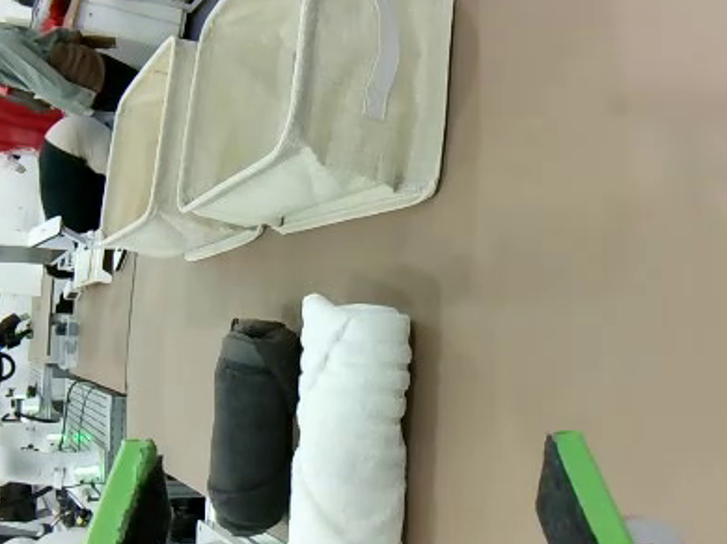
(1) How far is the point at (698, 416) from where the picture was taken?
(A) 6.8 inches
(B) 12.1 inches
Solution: (B) 12.1 inches
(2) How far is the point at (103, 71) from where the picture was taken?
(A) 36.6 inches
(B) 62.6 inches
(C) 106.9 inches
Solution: (C) 106.9 inches
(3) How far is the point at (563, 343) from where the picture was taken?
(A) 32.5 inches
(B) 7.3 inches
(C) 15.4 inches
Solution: (C) 15.4 inches
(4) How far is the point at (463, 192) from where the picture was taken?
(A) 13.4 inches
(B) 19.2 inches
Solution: (B) 19.2 inches
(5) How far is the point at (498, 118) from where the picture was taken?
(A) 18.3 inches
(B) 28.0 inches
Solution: (A) 18.3 inches
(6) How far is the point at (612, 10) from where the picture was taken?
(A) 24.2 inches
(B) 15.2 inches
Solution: (B) 15.2 inches
